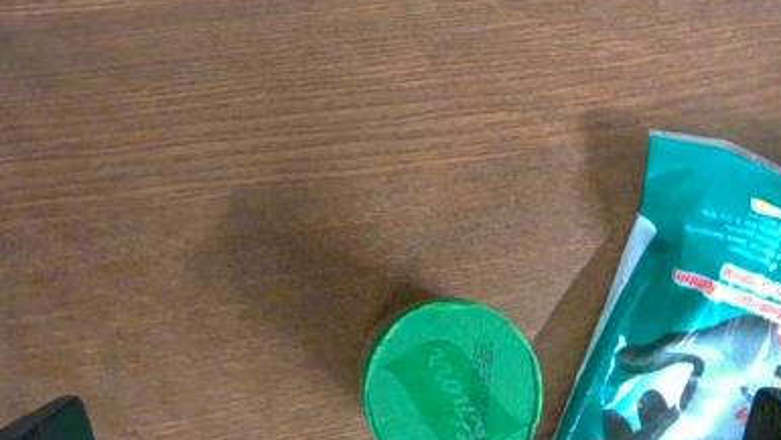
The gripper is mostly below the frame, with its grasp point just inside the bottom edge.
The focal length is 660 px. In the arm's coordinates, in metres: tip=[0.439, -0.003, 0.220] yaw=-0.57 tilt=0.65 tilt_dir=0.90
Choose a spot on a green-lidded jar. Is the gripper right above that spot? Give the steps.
Green-lidded jar: at (453, 394)
Spot straight below the gripper: (386, 367)
Offset right in the image ~ 0.025 m
Offset up in the image ~ -0.009 m
Image right, in the arm's axes = (cos(yaw), sin(yaw)) = (cos(-0.57), sin(-0.57)) = (0.842, -0.540)
Image up, in the arm's axes = (-sin(yaw), cos(yaw)) = (0.540, 0.842)
Move = offset right * image right + offset up * image up = 0.025 * (0.842, -0.540) + (-0.009) * (0.540, 0.842) = (0.016, -0.021) m
Target = tip + move = (0.439, -0.003) + (0.016, -0.021) = (0.455, -0.024) m
Length of the move = sqrt(0.016**2 + (-0.021)**2) = 0.026 m
Lined up (within 0.02 m)? 0.026 >= 0.02, so no
